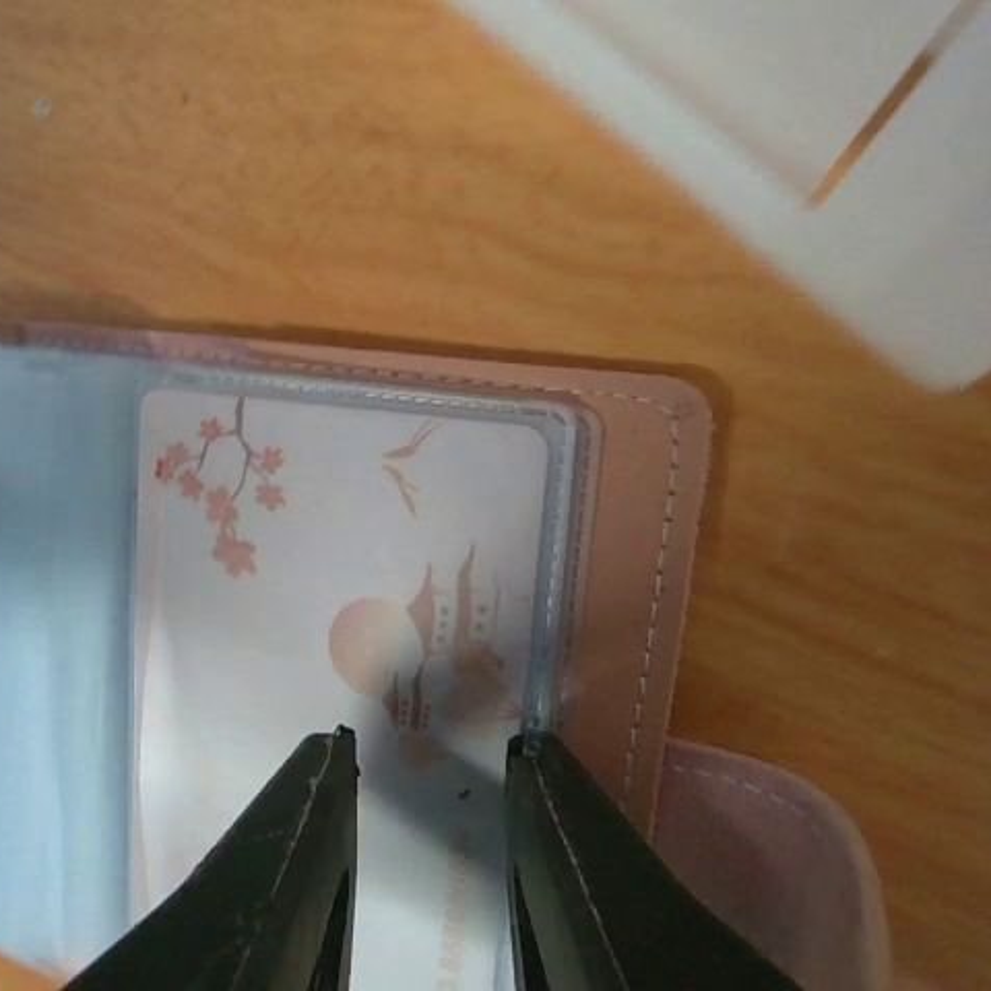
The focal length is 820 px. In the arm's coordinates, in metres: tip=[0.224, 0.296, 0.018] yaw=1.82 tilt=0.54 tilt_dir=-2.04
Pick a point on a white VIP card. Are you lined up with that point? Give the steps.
White VIP card: pixel (345, 562)
Going straight down, the gripper lands at: (433, 774)
Offset right in the picture ~ -0.011 m
Offset up in the picture ~ 0.025 m
Picture right, in the arm's axes = (cos(yaw), sin(yaw)) = (cos(1.82), sin(1.82)) = (-0.247, 0.969)
Picture up, in the arm's axes = (-sin(yaw), cos(yaw)) = (-0.969, -0.247)
Move = offset right * picture right + offset up * picture up = -0.011 * (-0.247, 0.969) + 0.025 * (-0.969, -0.247) = (-0.022, -0.017) m
Target = tip + move = (0.224, 0.296) + (-0.022, -0.017) = (0.202, 0.279) m
Distance to move = sqrt((-0.022)**2 + (-0.017)**2) = 0.028 m
Lined up (within 0.02 m)? 0.028 >= 0.02, so no
